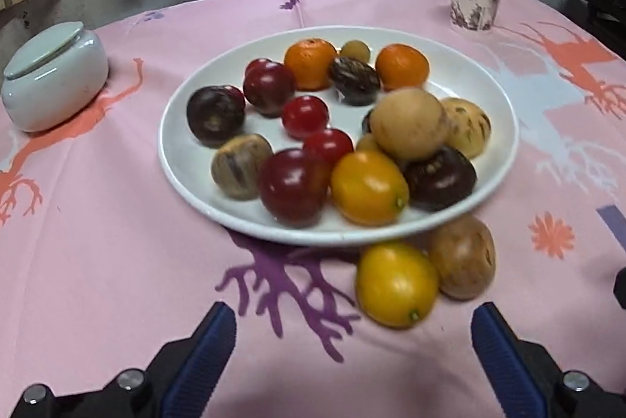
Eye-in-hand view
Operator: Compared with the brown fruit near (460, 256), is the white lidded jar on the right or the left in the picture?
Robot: left
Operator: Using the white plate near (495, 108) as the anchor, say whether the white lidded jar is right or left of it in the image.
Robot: left
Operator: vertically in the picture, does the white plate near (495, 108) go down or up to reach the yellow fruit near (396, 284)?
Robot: down
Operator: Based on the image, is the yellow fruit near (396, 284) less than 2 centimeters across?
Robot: no
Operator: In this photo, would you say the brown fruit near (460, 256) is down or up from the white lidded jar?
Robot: down
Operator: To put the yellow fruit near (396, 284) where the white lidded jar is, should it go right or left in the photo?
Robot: left
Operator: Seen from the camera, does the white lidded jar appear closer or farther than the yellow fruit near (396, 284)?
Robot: farther
